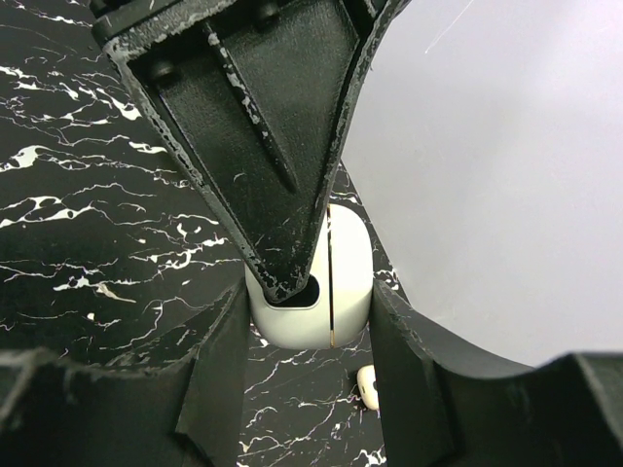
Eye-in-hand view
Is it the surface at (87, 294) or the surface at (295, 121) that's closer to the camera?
the surface at (295, 121)

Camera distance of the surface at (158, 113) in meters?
0.094 m

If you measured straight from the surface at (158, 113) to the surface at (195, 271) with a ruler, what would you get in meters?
0.329 m

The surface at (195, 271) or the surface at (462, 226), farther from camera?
the surface at (462, 226)

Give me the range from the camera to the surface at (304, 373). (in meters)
0.441 m

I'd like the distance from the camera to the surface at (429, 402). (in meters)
0.065 m

